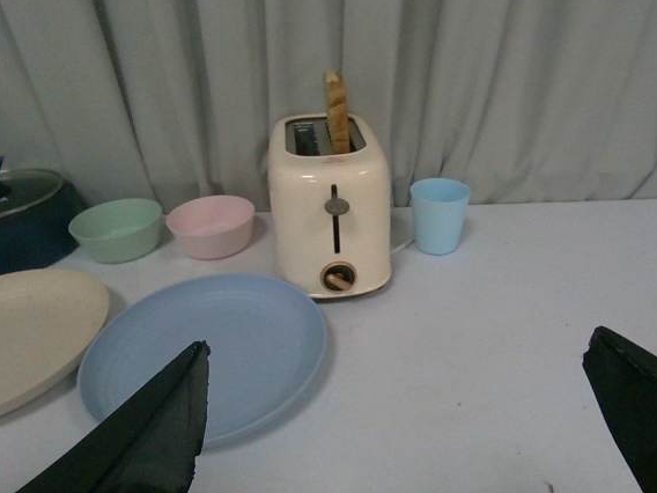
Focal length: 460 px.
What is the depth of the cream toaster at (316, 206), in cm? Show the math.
True size ≈ 12.8 cm
Edge pixels: (271, 206), (390, 206)
Apparent size = 390 − 271 = 119 px
Distance = focal length × true size / apparent size = 460 × 12.8 / 119 = 49.5 cm
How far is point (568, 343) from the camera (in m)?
0.472
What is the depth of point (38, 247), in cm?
59.6
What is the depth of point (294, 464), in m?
0.362
